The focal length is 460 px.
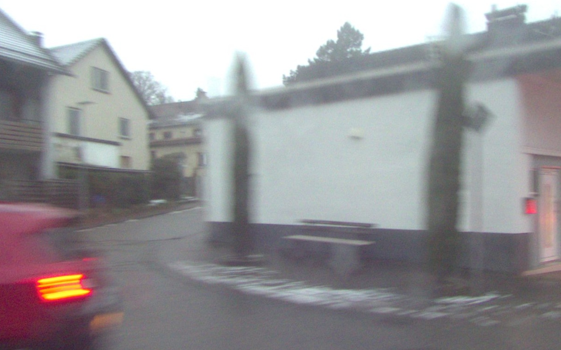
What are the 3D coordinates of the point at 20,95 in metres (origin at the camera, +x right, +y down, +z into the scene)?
(-11.74, -3.43, 21.23)

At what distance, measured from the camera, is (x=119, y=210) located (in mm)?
21960

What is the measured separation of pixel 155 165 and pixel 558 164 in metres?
23.2

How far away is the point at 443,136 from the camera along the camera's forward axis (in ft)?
24.7

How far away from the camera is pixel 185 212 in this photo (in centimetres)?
2348

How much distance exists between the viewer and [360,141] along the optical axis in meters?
11.0

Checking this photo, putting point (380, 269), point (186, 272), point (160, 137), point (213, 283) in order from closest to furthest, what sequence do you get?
1. point (213, 283)
2. point (186, 272)
3. point (380, 269)
4. point (160, 137)

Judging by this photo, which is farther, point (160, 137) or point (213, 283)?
point (160, 137)

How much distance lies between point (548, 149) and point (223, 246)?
26.0 feet

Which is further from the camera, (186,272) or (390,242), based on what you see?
(390,242)

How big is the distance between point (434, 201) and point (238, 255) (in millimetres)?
4485

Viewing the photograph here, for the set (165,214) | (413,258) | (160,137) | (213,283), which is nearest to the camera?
(213,283)

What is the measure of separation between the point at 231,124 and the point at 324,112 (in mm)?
2808

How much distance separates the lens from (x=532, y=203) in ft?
30.8

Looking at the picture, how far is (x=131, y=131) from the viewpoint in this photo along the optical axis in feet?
110

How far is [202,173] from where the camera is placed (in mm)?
13843

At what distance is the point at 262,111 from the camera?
12.5 meters

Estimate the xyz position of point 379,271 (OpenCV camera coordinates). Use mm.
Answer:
(1959, 1839, 8989)

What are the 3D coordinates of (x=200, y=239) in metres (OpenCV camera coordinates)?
(-2.36, 1.82, 13.42)

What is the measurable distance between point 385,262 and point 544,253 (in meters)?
3.47

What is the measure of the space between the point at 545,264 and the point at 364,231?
3938 millimetres

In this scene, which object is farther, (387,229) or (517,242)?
(387,229)

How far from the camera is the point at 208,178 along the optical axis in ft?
44.1
